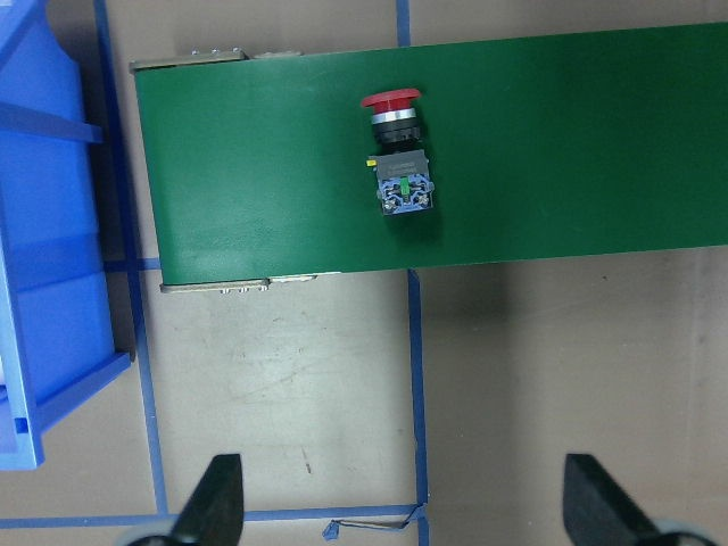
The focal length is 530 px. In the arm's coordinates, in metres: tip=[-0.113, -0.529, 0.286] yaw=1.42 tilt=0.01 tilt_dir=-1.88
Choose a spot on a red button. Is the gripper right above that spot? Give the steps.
Red button: pixel (397, 152)
Where the gripper would land: (389, 303)
Offset right in the picture ≈ 0.006 m
Offset up in the picture ≈ 0.117 m
Picture right, in the arm's axes = (cos(yaw), sin(yaw)) = (cos(1.42), sin(1.42)) = (0.150, 0.989)
Picture up, in the arm's axes = (-sin(yaw), cos(yaw)) = (-0.989, 0.150)
Move = offset right × picture right + offset up × picture up = 0.006 × (0.150, 0.989) + 0.117 × (-0.989, 0.150) = (-0.115, 0.023) m
Goal = tip + move = (-0.113, -0.529) + (-0.115, 0.023) = (-0.228, -0.506) m
Distance to move = √((-0.115)² + 0.023²) = 0.117 m
Lined up (within 0.02 m)? 0.117 ≥ 0.02, so no
